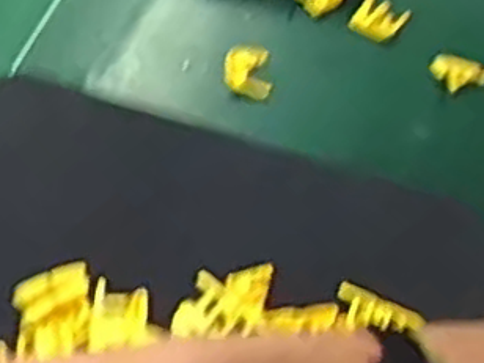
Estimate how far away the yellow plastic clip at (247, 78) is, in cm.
59.1
